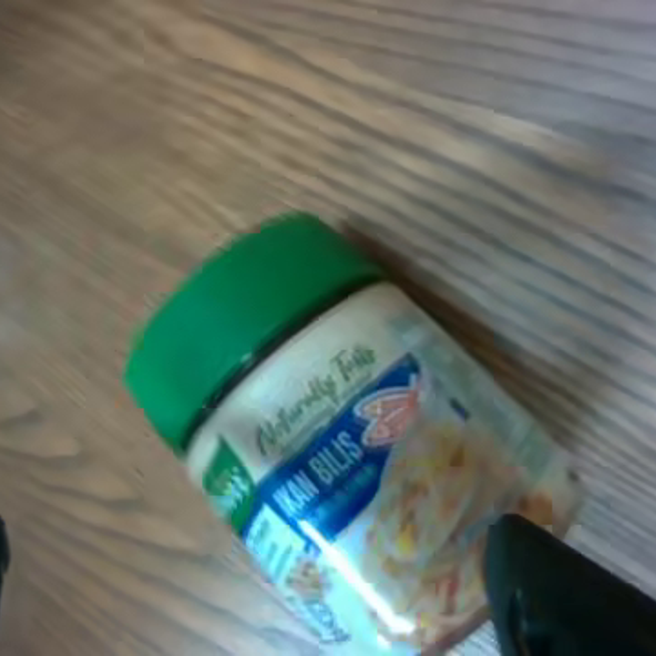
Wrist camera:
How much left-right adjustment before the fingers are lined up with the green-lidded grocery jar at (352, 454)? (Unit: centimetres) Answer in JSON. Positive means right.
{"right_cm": 1.9}
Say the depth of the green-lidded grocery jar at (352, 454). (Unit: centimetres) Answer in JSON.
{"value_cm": 11.3}
